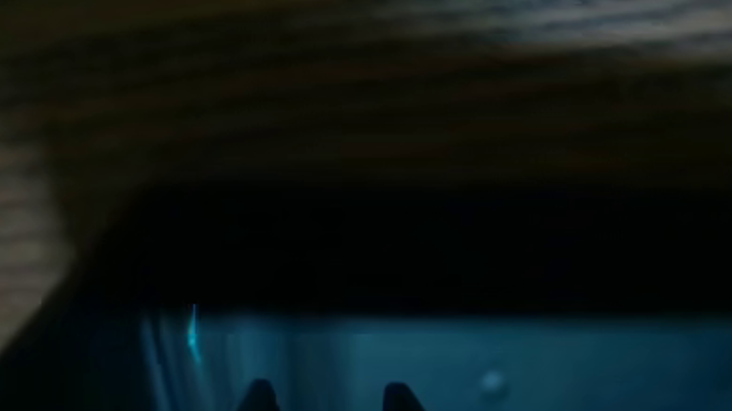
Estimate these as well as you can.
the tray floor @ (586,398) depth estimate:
15 cm.
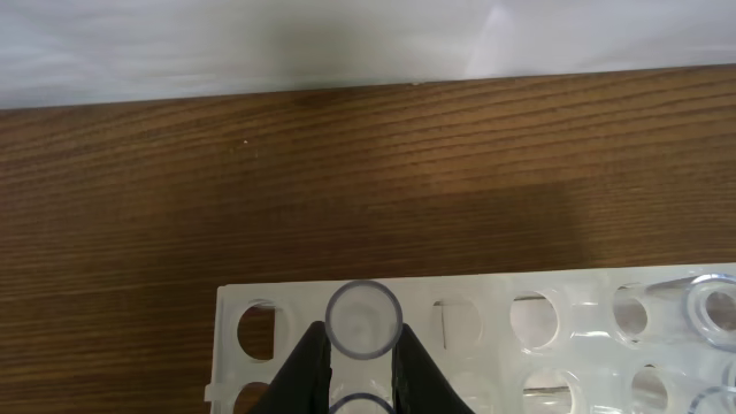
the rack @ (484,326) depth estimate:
12 cm.
